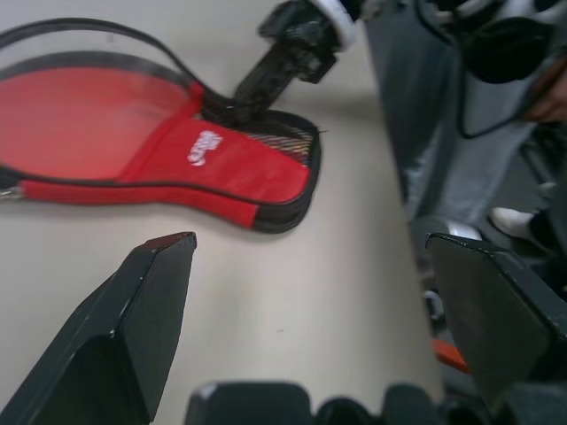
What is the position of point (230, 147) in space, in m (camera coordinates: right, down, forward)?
(-0.038, -0.047, 0.244)

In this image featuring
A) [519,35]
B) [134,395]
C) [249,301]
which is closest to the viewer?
[134,395]

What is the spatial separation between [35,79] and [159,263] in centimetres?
28.4

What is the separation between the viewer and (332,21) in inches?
9.96

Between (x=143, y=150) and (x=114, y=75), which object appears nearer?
(x=143, y=150)

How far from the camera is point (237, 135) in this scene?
253mm

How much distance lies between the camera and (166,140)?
0.242 m

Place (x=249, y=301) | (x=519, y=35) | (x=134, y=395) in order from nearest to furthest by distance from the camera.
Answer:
(x=134, y=395) < (x=249, y=301) < (x=519, y=35)

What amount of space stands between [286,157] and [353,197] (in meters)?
0.063

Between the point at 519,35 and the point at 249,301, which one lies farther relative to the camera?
the point at 519,35

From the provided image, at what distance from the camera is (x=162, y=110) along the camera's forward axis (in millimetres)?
269

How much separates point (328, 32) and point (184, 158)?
14.1 cm

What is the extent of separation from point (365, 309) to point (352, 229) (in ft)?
0.202

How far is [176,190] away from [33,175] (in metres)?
0.085

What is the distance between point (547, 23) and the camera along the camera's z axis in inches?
9.93

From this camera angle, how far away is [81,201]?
0.711 ft

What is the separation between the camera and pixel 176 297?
85mm

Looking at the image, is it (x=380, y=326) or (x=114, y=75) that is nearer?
(x=380, y=326)

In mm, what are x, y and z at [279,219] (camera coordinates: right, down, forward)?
(-3, 3, 230)

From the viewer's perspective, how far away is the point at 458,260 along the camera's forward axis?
0.087m

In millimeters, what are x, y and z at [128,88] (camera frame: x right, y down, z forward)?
(-127, -103, 283)

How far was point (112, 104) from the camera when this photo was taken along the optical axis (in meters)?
0.269
